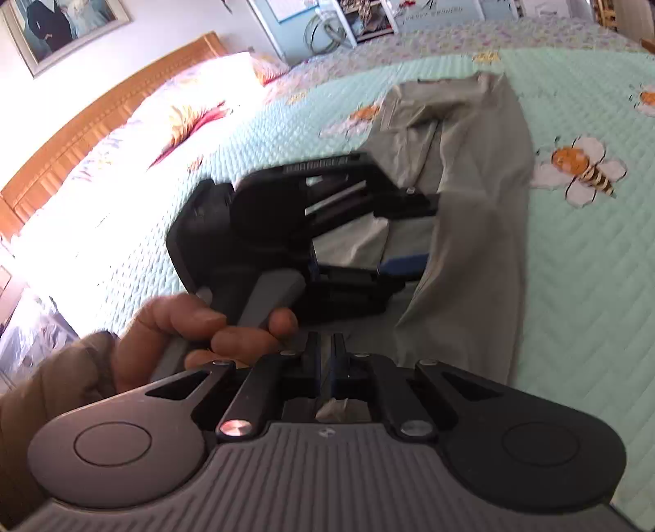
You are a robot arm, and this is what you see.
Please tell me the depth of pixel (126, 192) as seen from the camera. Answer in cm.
91.4 cm.
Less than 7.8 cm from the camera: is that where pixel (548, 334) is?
No.
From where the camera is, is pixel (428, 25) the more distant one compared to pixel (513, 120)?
Yes.
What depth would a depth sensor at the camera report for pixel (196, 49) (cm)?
142.8 cm.
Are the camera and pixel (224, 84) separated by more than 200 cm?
No.
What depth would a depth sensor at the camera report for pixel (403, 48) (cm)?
91.6 cm.
